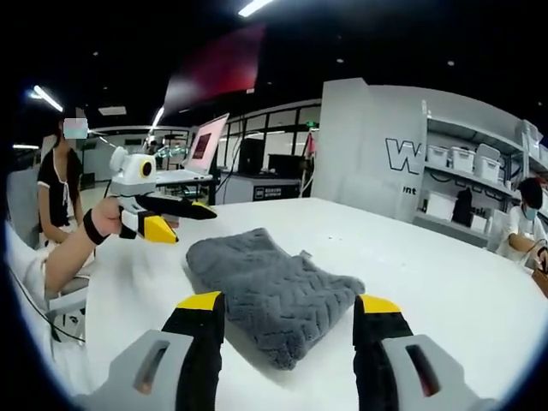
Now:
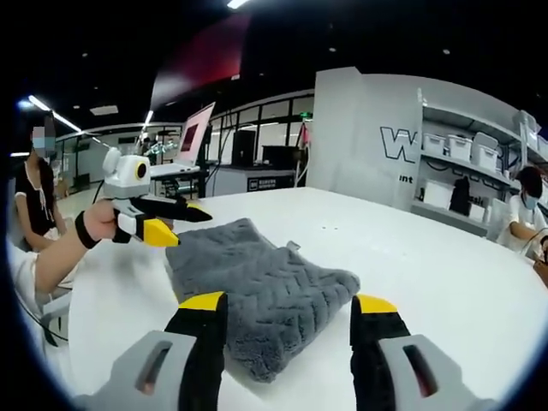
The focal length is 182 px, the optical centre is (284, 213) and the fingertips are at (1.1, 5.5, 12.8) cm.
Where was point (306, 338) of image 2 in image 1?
[322, 331]
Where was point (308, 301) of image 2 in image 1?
[323, 301]
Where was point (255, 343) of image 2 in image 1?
[280, 335]
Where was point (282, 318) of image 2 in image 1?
[303, 314]
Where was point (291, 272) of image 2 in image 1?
[305, 277]
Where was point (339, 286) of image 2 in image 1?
[348, 290]
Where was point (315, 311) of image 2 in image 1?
[329, 308]
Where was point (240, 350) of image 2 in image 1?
[266, 341]
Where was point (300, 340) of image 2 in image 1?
[318, 332]
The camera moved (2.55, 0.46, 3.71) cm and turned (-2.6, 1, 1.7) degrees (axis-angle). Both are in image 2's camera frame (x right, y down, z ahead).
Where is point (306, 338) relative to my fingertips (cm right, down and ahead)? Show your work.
In image 1: (322, 331)
Lens distortion: noticeable, but triangulation still works here
Without the rotation = (322, 331) rotated by (2.6, -1, -1.7) degrees = (321, 318)
Disparity in y = 318 - 338 = -20 px
Pixels from centre = 318 - 213 = 105 px
Depth = (focal length * move down - pixels from centre * move ahead) / disparity = (182 * 0.46 - 105 * 3.71) / (-20) = (83.72 - 389.55) / (-20) = -305.83 / (-20) = 15.3 cm
Right of the camera ~ 2.3 cm
Down from the camera ~ 12.9 cm
From the fingertips = (right, down, depth) - fingertips = (2.3, 12.9, 15.3) - (1.1, 5.5, 12.8) = (1.2, 7.4, 2.5) cm
Would the fingertips close on that exact spot? no
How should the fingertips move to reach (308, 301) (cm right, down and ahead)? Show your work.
In image 1: (323, 301)
Lens distortion: too large to triangulate
Depth by eye ~ 20.6 cm
Right of the camera ~ 3.1 cm
Down from the camera ~ 11.0 cm
From the fingertips = (right, down, depth) - fingertips = (3.1, 11.0, 20.6) - (1.1, 5.5, 12.8) = (2.0, 5.5, 7.8) cm
Would the fingertips close on that exact spot? no
